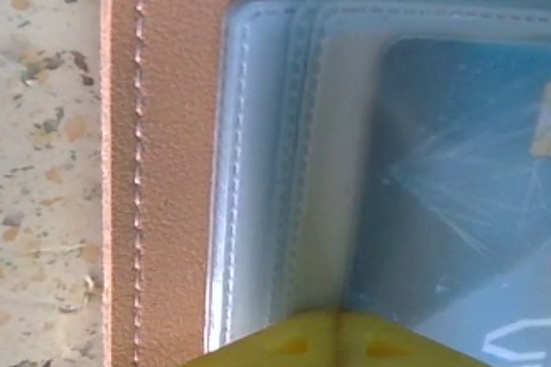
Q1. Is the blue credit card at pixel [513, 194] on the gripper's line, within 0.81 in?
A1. Nope

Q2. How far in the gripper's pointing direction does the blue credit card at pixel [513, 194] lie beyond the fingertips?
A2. ~14 mm

